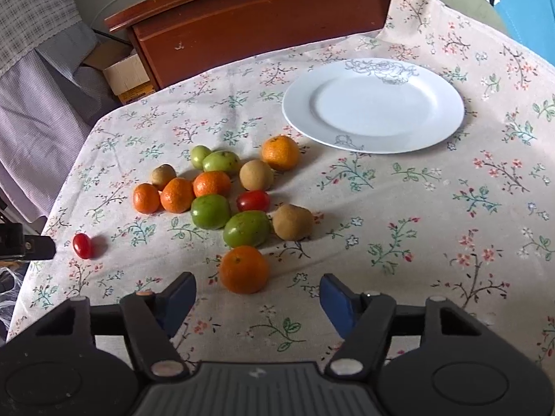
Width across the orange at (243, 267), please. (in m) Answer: around 0.032 m
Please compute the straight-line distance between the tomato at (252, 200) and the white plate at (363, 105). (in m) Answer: around 0.175 m
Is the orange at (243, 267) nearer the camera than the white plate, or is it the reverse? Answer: the orange
